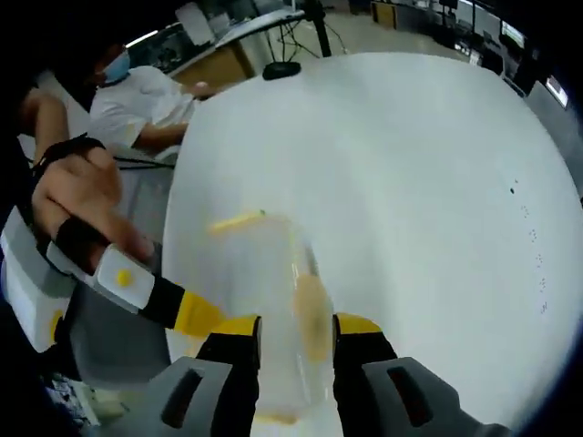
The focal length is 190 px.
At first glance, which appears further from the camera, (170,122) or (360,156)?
(170,122)

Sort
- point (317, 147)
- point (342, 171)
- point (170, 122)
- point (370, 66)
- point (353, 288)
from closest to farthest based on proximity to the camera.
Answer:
point (353, 288) → point (342, 171) → point (317, 147) → point (370, 66) → point (170, 122)

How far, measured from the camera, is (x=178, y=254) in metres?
0.259

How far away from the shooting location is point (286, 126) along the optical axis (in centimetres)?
29.2

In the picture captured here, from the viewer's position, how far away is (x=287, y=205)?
237mm

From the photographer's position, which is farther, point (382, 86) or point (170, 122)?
point (170, 122)

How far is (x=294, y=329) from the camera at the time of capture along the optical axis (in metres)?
0.185

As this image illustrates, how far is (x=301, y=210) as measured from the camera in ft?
0.755

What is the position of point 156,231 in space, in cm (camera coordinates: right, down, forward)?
(-26.5, 1.5, 29.9)

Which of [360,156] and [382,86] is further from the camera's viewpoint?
[382,86]

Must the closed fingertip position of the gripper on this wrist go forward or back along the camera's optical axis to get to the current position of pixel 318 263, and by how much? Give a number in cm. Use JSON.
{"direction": "forward", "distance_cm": 7.6}

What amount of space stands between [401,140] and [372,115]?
0.069 m

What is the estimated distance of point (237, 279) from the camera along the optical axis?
221 millimetres

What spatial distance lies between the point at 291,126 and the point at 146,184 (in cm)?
31.3

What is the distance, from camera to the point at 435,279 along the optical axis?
0.530 feet

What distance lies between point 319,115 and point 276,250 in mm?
231

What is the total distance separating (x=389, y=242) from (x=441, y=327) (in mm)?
119

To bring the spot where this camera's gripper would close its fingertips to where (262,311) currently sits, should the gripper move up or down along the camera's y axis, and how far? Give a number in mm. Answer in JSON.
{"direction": "down", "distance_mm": 44}

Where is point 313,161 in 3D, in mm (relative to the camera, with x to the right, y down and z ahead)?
(26, -84, 251)

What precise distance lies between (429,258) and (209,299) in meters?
0.270

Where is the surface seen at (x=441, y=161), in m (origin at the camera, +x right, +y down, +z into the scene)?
(0.206, -0.088, 0.202)

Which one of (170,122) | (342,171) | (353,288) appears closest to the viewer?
(353,288)

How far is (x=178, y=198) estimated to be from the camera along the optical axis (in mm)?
302

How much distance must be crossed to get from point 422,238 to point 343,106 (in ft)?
0.804

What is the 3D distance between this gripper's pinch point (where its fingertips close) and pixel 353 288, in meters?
0.076

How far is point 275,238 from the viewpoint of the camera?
226mm

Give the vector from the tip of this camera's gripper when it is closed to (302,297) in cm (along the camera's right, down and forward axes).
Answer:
(-0.3, 2.2, 6.6)
